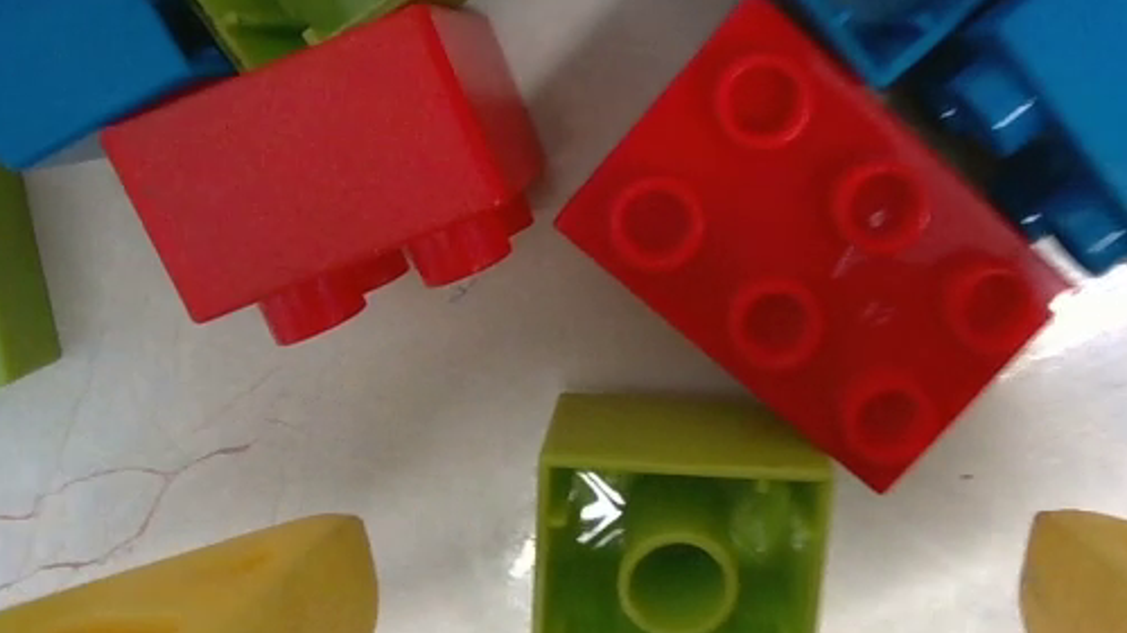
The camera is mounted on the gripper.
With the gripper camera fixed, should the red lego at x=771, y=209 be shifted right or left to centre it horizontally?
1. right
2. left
2
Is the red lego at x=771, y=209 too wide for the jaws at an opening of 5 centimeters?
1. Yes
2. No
2
